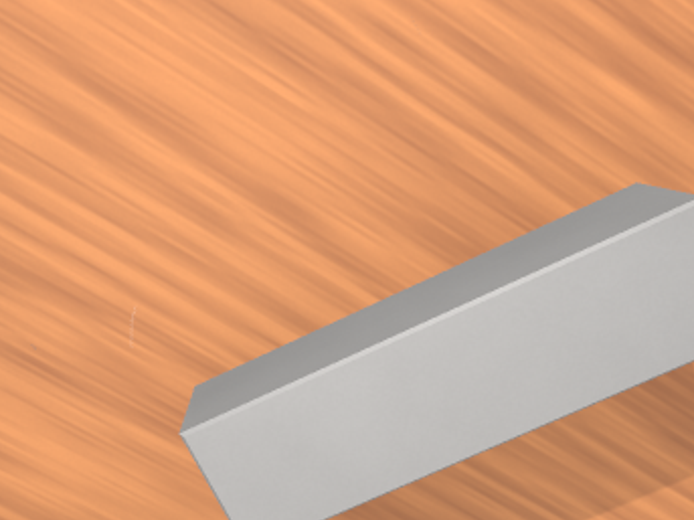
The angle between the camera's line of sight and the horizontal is 77 deg.
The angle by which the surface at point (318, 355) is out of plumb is 0 deg.
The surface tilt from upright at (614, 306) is 90 deg.
